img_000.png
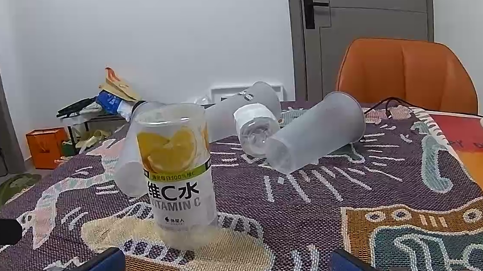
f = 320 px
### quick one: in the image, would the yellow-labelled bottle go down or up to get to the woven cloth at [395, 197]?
down

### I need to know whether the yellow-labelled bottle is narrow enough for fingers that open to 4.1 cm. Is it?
no

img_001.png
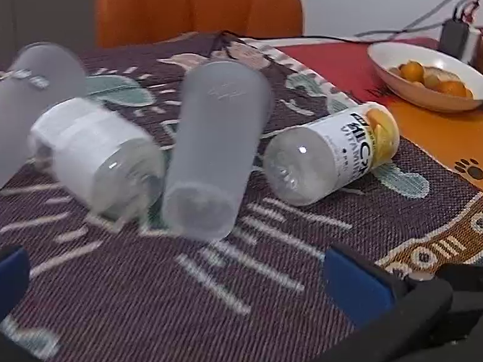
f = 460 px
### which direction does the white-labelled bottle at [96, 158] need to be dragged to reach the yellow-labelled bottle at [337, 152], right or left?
right

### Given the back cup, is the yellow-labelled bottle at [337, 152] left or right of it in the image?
right

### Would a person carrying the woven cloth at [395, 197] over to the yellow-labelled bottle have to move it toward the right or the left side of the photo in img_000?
left

